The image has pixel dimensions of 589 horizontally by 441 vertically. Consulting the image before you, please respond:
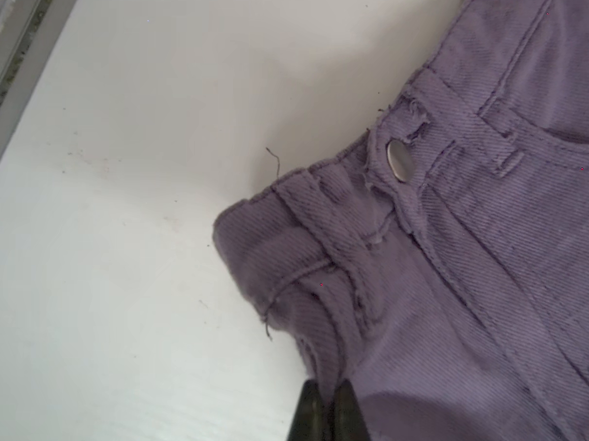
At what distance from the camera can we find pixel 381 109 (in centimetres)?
15.5

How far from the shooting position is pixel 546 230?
13.5 cm

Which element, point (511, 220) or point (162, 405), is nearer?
point (511, 220)

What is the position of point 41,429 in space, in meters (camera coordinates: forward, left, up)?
(0.154, 0.107, -0.083)

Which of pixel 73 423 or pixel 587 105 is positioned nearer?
pixel 587 105

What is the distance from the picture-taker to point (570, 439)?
13.6cm

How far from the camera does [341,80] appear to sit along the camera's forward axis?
15.4 cm

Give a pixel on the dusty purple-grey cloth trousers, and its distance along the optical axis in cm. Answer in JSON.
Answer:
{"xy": [567, 251], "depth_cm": 13.5}

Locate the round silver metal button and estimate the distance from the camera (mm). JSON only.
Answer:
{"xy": [398, 162], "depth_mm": 134}

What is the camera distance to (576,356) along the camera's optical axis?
0.445 feet

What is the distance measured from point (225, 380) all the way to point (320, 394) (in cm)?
8.2

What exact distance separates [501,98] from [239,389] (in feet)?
0.555

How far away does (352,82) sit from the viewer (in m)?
0.154

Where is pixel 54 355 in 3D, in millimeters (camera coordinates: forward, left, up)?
(153, 102, -54)

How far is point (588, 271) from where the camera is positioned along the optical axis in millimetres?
134

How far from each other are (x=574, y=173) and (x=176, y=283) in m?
0.183

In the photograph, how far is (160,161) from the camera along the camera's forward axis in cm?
15.3

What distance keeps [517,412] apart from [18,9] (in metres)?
0.324
